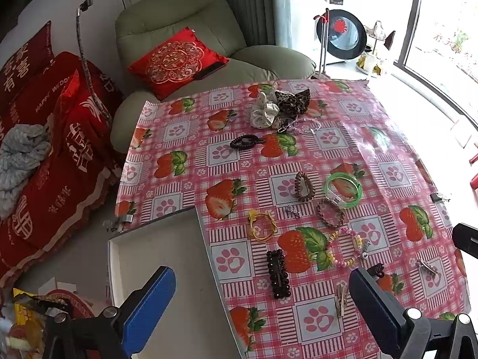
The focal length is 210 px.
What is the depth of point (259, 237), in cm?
35.8
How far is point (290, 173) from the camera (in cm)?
41.7
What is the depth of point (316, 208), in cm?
37.8
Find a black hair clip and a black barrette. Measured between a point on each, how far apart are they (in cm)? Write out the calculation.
Black hair clip: at (276, 261), depth ≈ 33.1 cm
Black barrette: at (246, 142), depth ≈ 45.4 cm
Offset in the image plane ≈ 24.5 cm
Depth offset = 45.4 − 33.1 = 12.3 cm
Straight-line distance = √(offset in the image plane² + depth offset²) = √(24.5² + 12.3²) = 27.4 cm
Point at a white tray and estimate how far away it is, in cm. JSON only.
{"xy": [194, 345], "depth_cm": 27.3}
